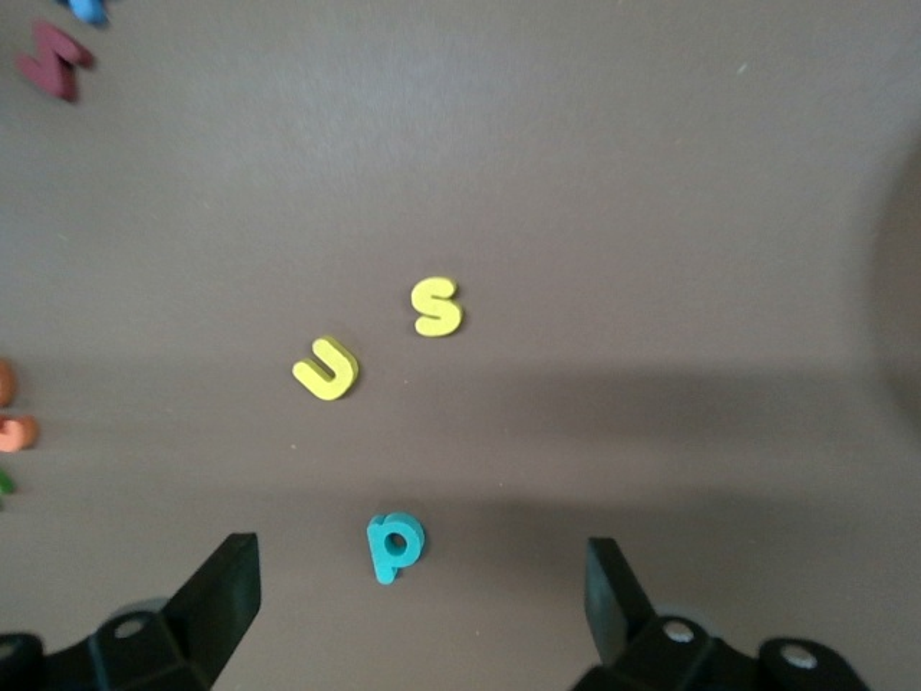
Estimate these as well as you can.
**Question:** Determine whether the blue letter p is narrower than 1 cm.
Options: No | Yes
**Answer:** No

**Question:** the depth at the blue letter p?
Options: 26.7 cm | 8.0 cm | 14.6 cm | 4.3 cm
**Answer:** 26.7 cm

